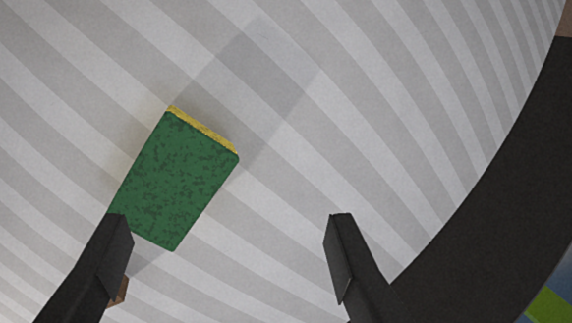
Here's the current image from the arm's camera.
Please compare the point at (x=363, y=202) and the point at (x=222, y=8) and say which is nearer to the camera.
point at (x=222, y=8)
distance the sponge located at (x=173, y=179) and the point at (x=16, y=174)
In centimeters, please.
15.4
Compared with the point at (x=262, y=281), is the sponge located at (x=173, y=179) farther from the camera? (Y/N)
N
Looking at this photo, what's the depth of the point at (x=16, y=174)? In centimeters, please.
17.4
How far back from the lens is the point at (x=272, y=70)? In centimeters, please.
21.5
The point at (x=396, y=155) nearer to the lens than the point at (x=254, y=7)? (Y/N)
N
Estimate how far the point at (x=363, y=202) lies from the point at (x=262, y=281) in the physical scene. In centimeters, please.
12.6
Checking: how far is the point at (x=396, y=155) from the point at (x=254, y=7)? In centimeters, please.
18.7
